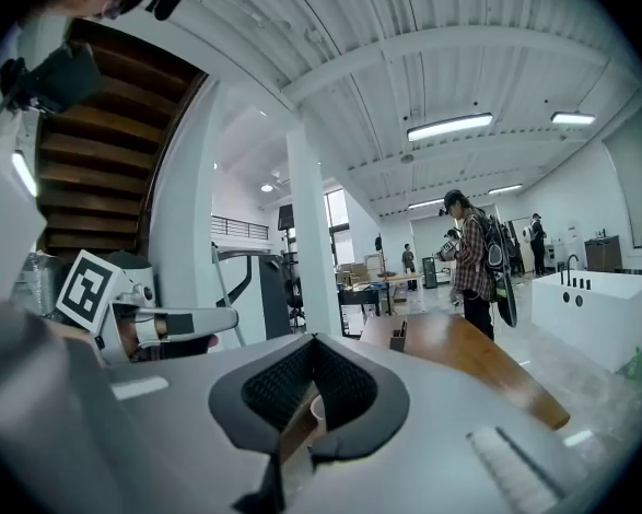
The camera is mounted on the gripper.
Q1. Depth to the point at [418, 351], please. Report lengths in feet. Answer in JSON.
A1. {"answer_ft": 1.9}

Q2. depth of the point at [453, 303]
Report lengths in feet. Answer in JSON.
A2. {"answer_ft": 9.4}

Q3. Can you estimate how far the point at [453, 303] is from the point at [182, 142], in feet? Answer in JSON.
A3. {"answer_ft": 15.8}

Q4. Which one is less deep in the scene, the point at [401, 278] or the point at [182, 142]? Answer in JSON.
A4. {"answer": "point at [182, 142]"}

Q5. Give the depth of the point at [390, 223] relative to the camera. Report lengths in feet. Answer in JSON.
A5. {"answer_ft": 16.4}

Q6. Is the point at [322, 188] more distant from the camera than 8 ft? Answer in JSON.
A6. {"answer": false}

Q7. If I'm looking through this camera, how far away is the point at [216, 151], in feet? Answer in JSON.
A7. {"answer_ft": 2.6}

